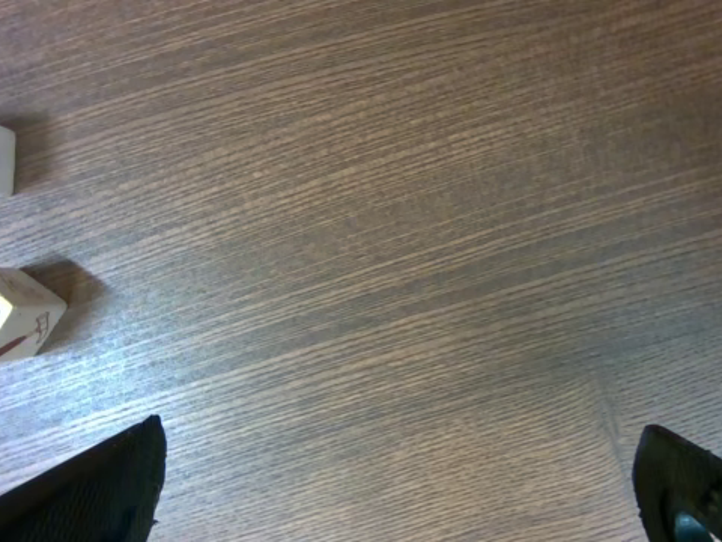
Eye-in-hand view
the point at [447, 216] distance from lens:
21.3 centimeters.
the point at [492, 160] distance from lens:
21.3 centimeters.
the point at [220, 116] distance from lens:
22.6 centimeters.
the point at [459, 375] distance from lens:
20.8 centimeters.
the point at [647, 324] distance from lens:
20.1 centimeters.
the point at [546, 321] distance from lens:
20.6 centimeters.
